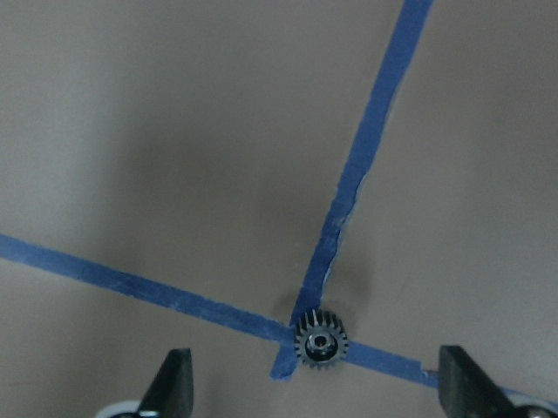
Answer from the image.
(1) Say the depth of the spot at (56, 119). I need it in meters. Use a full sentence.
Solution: The estimated depth of the spot at (56, 119) from the camera is 0.158 meters.
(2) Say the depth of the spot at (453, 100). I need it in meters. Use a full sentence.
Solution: The estimated depth of the spot at (453, 100) from the camera is 0.152 meters.
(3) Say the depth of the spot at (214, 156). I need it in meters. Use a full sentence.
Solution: The estimated depth of the spot at (214, 156) from the camera is 0.159 meters.
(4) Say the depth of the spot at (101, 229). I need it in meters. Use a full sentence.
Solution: The estimated depth of the spot at (101, 229) from the camera is 0.166 meters.
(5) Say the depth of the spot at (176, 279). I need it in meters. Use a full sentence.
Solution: The estimated depth of the spot at (176, 279) from the camera is 0.169 meters.
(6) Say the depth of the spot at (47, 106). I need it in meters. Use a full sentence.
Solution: The estimated depth of the spot at (47, 106) from the camera is 0.157 meters.
